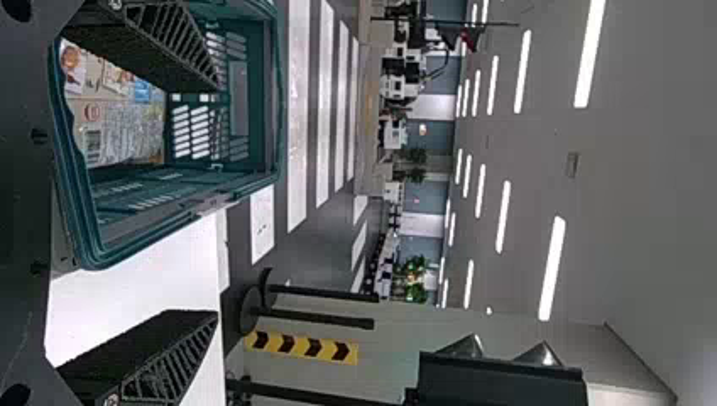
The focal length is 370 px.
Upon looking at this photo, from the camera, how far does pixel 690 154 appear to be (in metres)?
2.173

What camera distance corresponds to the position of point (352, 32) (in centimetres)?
538.1

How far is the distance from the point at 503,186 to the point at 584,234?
3179mm

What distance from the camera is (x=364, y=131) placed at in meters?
6.905

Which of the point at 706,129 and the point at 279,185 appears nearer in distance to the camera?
the point at 706,129

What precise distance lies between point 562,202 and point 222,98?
4236 mm

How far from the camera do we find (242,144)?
467 millimetres

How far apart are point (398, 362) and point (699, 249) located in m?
1.871

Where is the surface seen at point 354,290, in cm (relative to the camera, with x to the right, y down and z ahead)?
(-9.3, 186.2, 769.1)

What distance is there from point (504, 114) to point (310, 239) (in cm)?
477.7

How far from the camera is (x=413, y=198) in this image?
463.97 inches

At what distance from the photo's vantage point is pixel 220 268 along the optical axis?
2.139 m

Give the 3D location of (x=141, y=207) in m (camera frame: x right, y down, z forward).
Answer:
(-0.172, 0.005, 0.289)

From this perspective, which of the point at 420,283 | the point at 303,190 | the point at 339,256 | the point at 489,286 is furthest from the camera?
the point at 420,283

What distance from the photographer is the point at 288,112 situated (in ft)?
9.933

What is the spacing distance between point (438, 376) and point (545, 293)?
2.986 meters

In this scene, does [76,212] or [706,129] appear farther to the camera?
[706,129]

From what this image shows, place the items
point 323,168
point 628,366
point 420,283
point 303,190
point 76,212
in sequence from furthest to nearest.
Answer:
1. point 420,283
2. point 323,168
3. point 303,190
4. point 628,366
5. point 76,212

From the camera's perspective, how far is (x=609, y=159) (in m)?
3.064

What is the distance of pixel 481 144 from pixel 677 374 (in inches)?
277.82

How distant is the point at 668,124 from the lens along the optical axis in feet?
7.813

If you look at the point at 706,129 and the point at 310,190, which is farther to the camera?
the point at 310,190

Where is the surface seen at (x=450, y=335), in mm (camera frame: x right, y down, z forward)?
(672, 985, 2676)
